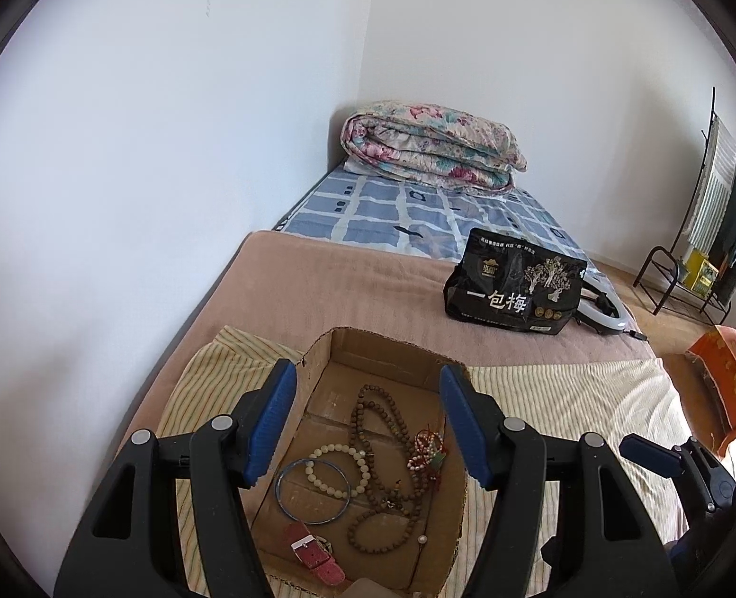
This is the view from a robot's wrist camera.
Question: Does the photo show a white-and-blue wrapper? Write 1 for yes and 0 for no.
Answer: 0

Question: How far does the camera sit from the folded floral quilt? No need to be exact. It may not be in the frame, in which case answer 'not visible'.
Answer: about 100 cm

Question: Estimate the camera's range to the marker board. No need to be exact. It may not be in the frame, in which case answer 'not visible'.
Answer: not visible

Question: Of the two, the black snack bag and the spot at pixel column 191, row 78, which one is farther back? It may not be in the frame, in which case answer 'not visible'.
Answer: the black snack bag

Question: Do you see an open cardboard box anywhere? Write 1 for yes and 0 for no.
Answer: 1

